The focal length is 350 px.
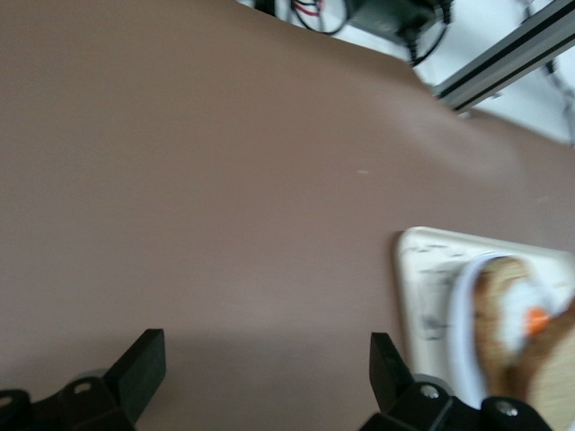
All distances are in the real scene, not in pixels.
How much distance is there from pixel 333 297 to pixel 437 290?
0.444ft

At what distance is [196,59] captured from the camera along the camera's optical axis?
0.304 metres

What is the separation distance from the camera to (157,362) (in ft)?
0.472

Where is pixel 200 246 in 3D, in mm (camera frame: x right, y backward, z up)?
(-65, -252, -19)

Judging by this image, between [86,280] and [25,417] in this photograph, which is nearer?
[25,417]

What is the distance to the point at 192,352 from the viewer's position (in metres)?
0.226

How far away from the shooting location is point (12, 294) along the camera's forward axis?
0.620 feet

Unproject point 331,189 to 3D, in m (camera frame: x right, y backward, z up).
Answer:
(0.040, -0.336, 0.029)

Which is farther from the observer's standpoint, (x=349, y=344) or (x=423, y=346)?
(x=423, y=346)

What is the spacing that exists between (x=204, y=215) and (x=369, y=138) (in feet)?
0.718

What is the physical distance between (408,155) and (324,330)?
0.243 meters

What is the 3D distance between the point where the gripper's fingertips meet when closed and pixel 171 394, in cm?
9.1

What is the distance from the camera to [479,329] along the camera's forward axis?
1.071ft

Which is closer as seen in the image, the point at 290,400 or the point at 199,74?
the point at 290,400

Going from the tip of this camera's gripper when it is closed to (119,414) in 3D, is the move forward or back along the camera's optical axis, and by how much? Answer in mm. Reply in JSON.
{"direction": "back", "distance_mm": 78}

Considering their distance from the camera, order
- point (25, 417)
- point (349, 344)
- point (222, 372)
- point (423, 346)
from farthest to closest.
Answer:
1. point (423, 346)
2. point (349, 344)
3. point (222, 372)
4. point (25, 417)

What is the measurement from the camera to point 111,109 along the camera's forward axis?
0.823ft

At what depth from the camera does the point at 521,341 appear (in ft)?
1.063

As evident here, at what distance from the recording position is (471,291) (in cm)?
33.8

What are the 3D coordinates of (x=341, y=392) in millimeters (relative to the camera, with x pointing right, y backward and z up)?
(40, -271, -136)

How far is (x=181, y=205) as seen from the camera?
255 mm

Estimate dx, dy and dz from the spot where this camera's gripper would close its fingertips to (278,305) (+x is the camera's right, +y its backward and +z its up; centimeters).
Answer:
(0.1, -10.3, -0.4)

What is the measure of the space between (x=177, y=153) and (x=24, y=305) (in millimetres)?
137

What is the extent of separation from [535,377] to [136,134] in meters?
0.386

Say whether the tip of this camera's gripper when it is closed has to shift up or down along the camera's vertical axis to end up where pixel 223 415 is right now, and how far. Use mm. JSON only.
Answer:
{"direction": "down", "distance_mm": 64}

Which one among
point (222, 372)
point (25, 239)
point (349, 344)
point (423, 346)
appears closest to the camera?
point (25, 239)

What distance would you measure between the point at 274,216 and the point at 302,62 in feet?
0.618
